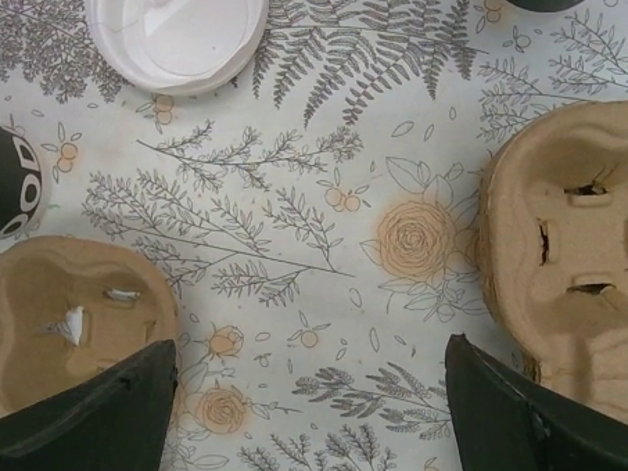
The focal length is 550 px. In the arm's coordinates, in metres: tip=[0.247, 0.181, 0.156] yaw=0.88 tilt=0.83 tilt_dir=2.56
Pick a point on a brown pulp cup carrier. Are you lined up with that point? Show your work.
Brown pulp cup carrier: at (70, 305)
Where the gripper would land if lowered vertically: (346, 306)
Gap right in the image ~ -0.154 m
Gap up in the image ~ 0.000 m
Image right, in the arm's axes = (cos(yaw), sin(yaw)) = (cos(0.88), sin(0.88)) = (0.637, 0.771)
Image up, in the arm's axes = (-sin(yaw), cos(yaw)) = (-0.771, 0.637)
Move = gap right * image right + gap up * image up = -0.154 * (0.637, 0.771) + 0.000 * (-0.771, 0.637) = (-0.098, -0.119) m
Target = tip + move = (0.247, 0.181) + (-0.098, -0.119) = (0.149, 0.062) m
Distance to move = sqrt((-0.098)**2 + (-0.119)**2) = 0.154 m
Lined up (within 0.02 m)? 0.154 >= 0.02, so no
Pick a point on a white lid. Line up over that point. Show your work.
White lid: at (178, 14)
Where the gripper would land if lowered vertically: (346, 306)
Gap right in the image ~ -0.085 m
Gap up in the image ~ 0.150 m
Image right, in the arm's axes = (cos(yaw), sin(yaw)) = (cos(0.88), sin(0.88)) = (0.637, 0.771)
Image up, in the arm's axes = (-sin(yaw), cos(yaw)) = (-0.771, 0.637)
Move = gap right * image right + gap up * image up = -0.085 * (0.637, 0.771) + 0.150 * (-0.771, 0.637) = (-0.170, 0.030) m
Target = tip + move = (0.247, 0.181) + (-0.170, 0.030) = (0.077, 0.211) m
Distance to move = sqrt((-0.170)**2 + 0.030**2) = 0.173 m
Lined up to begin with (within 0.02 m)? 0.173 >= 0.02, so no
